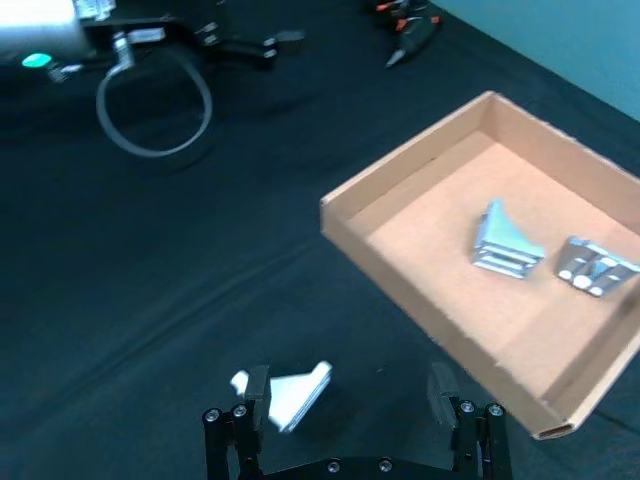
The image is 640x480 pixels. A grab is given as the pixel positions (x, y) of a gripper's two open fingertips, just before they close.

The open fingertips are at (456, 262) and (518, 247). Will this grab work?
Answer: Yes

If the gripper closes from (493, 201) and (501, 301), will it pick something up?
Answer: Yes

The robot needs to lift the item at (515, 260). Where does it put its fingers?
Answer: [[454, 234], [545, 278]]

